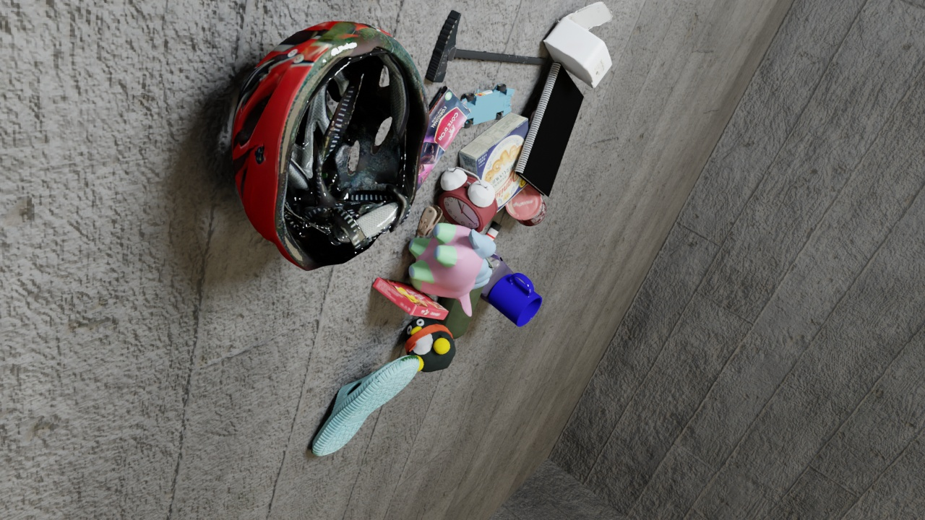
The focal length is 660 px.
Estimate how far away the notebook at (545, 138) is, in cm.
120.7
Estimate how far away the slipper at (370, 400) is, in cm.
121.0
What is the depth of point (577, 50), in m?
1.074
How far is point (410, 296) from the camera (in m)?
1.121
